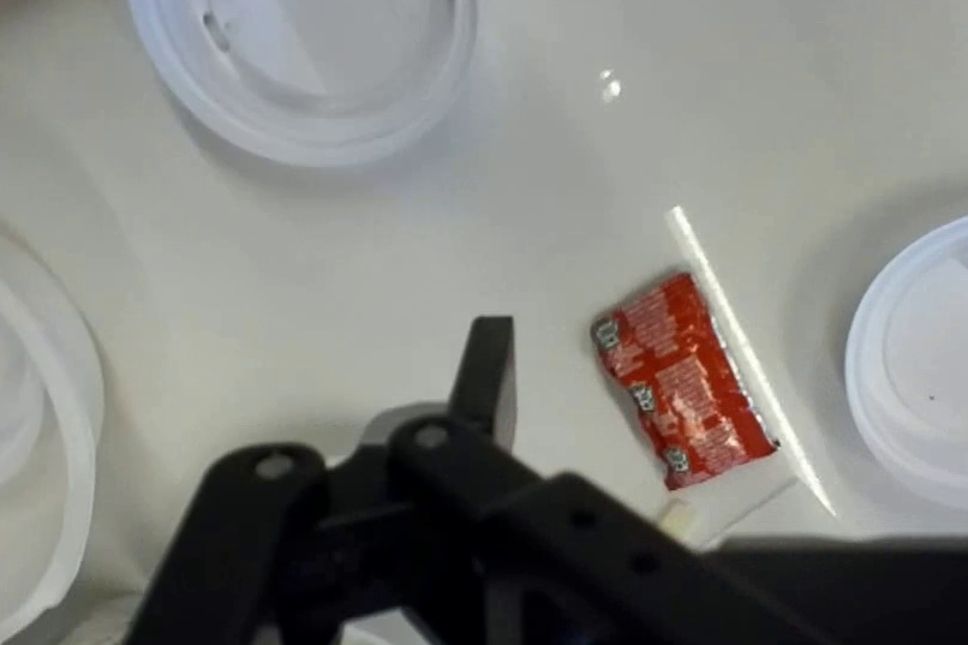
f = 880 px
The actual length of the red packet is close to 6.1 centimetres.
Edge to edge, the red packet spans 3.1 centimetres.
